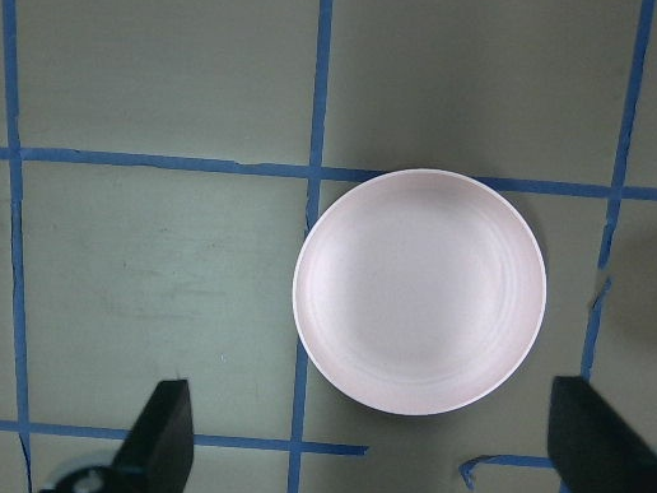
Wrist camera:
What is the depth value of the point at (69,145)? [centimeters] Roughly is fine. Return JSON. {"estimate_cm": 47}
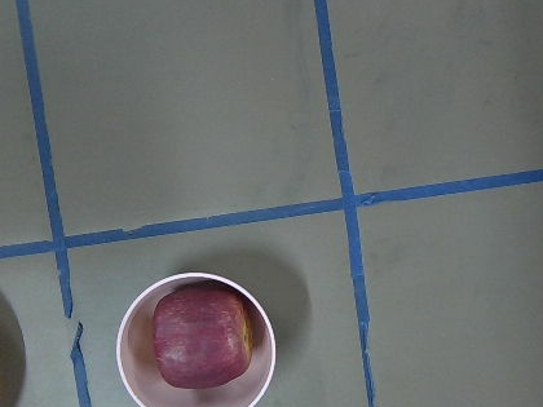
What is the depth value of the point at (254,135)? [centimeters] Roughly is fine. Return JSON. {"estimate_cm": 50}
